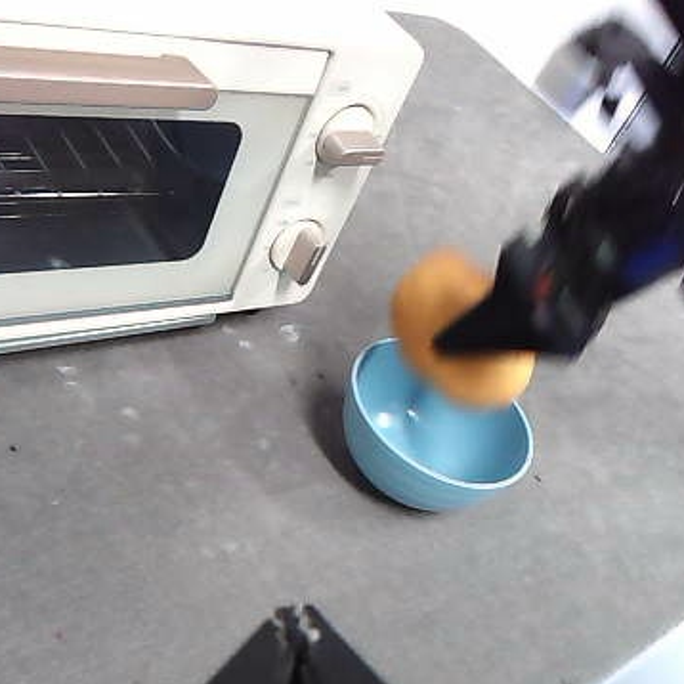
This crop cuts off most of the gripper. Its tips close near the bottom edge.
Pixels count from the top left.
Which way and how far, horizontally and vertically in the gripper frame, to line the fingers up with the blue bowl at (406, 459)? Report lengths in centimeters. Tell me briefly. Move 6 centimeters right and 10 centimeters down.
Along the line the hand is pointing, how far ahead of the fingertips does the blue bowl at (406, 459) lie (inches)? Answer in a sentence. Projected onto the approach axis, the distance from the fingertips to the blue bowl at (406, 459) comes to 14 inches.
